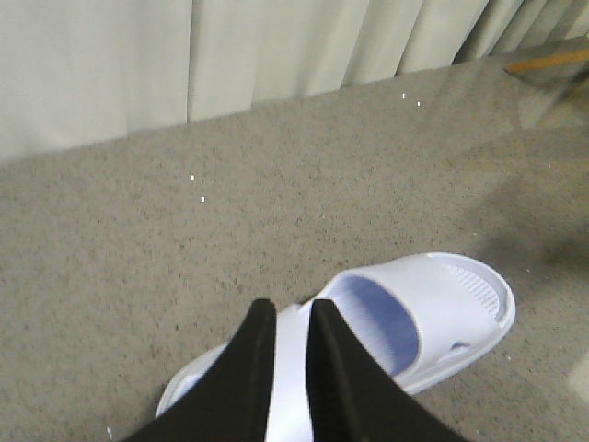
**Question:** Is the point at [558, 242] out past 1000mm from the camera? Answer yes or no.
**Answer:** no

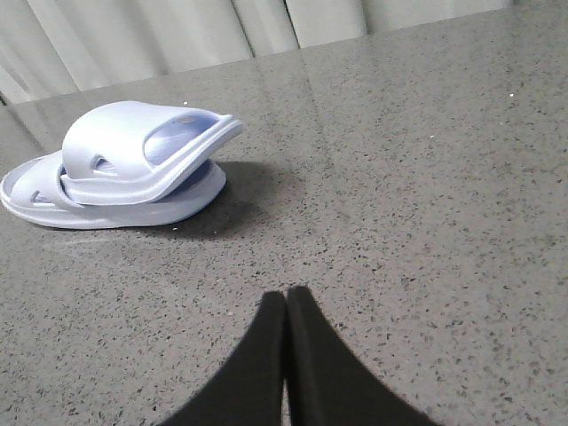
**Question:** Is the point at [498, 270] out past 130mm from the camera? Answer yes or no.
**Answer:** yes

